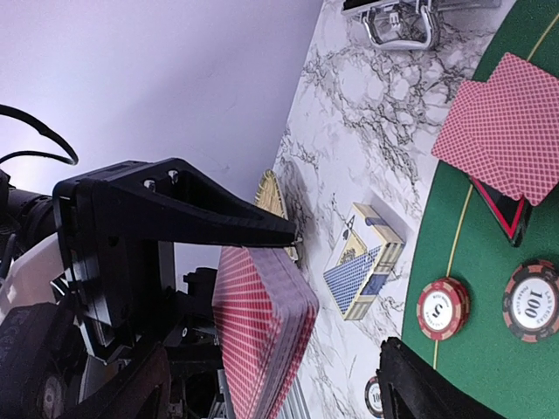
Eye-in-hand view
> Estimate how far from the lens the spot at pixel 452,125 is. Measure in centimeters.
18.1 cm.
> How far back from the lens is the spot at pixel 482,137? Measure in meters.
0.152 m.
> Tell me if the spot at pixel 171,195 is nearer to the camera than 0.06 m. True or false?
False.
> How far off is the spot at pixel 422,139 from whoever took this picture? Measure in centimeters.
21.9 cm.
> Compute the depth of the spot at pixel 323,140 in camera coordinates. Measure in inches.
15.4 in.
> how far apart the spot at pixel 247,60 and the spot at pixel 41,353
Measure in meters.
0.541 m.
